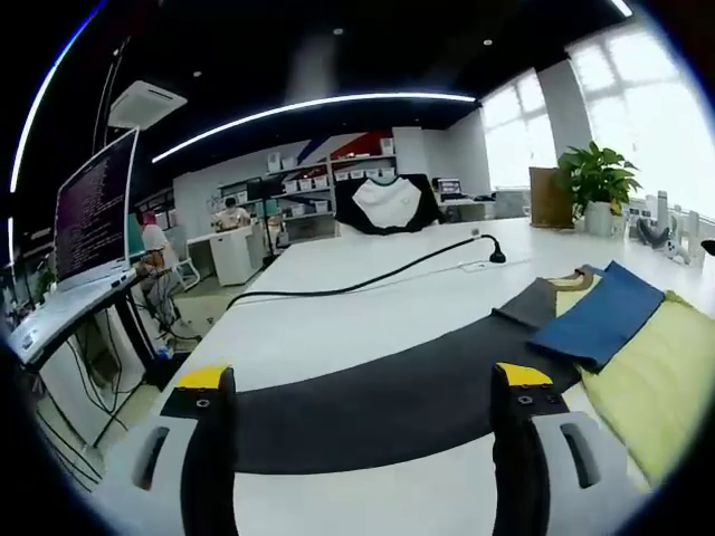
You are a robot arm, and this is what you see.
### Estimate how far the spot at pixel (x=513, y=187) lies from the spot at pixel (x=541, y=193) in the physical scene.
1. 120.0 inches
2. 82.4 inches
1

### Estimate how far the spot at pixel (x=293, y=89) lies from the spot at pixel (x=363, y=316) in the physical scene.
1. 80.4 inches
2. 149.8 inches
2

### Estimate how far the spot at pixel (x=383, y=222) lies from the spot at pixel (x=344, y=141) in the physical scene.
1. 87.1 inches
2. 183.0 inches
2

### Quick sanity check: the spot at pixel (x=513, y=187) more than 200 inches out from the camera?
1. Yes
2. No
2

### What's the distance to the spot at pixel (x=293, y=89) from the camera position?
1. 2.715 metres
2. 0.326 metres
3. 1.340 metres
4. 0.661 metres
1

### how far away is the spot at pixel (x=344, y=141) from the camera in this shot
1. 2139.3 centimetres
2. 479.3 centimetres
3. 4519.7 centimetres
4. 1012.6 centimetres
2

